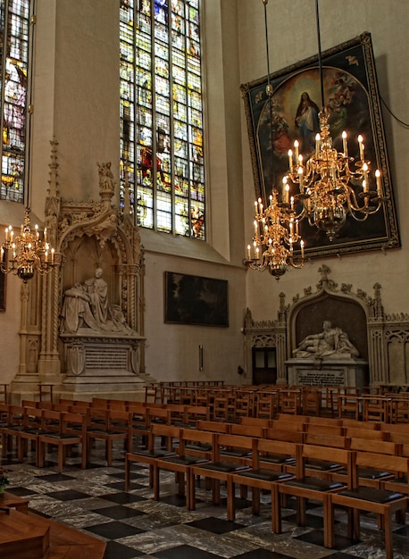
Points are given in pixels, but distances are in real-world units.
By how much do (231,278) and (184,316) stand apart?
8.45ft

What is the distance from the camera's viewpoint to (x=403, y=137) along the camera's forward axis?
1692 cm

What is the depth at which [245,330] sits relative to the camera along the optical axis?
20.0 metres

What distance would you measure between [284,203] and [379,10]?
12.5 m

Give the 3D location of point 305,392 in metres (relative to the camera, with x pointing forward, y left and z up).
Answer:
(12.41, -2.11, -2.36)

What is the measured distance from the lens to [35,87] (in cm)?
1599

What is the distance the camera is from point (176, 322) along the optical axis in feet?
58.6

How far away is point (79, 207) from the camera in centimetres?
1524

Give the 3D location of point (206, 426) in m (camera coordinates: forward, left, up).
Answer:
(6.62, -0.02, -1.63)

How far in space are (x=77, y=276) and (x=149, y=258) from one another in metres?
2.56

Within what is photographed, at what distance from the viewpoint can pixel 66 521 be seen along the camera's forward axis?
17.2ft

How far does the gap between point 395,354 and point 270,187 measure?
654cm

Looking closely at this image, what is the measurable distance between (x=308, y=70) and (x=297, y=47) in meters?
2.02

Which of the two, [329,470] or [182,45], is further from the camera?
[182,45]

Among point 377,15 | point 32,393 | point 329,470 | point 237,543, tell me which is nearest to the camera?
point 237,543

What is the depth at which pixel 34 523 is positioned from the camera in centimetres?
340

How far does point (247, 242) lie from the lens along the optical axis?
20375 millimetres

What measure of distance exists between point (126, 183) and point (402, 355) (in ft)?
29.4

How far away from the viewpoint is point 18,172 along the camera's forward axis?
15609 mm

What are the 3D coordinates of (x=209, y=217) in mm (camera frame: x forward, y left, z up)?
(20234, -167, 2109)

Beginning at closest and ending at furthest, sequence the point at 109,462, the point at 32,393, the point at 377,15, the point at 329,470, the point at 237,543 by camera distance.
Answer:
the point at 237,543 → the point at 329,470 → the point at 109,462 → the point at 32,393 → the point at 377,15

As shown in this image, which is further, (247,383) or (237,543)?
(247,383)

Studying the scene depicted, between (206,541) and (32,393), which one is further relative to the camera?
(32,393)
